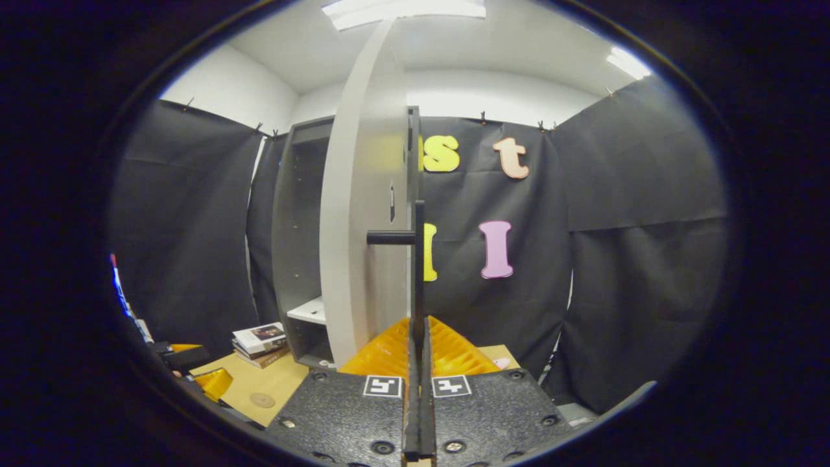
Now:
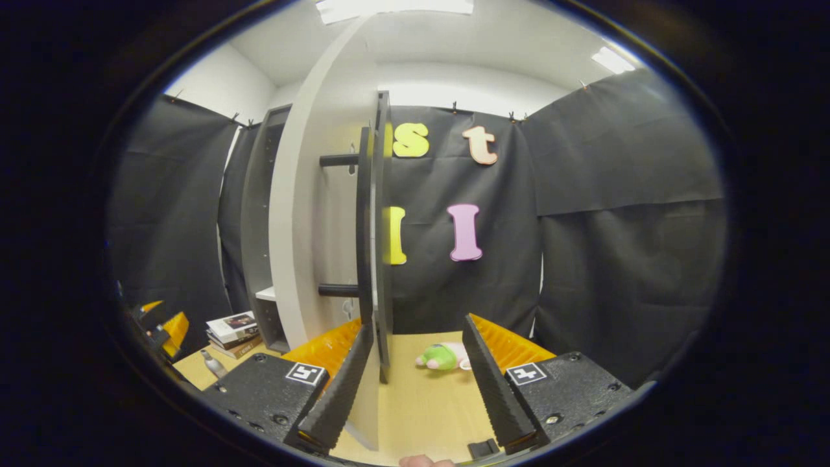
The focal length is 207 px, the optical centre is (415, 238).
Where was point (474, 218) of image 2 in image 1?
[506, 235]
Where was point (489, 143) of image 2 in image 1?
[520, 155]
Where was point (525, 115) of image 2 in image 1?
[554, 124]
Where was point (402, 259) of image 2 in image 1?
[433, 276]
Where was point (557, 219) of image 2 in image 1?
[589, 235]
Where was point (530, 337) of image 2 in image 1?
[554, 353]
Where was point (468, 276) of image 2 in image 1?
[498, 293]
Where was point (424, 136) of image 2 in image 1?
[454, 149]
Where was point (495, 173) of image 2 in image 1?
[527, 187]
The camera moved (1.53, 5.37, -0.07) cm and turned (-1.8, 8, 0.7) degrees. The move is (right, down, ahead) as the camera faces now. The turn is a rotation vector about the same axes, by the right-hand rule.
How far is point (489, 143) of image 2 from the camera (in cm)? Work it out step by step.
Match in image 1: (520, 155)
Lens distortion: too large to triangulate
Depth by eye ≈ 96.2 cm
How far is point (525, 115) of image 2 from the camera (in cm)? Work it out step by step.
Match in image 1: (554, 124)
Lens distortion: too large to triangulate
Depth by eye ≈ 96.8 cm
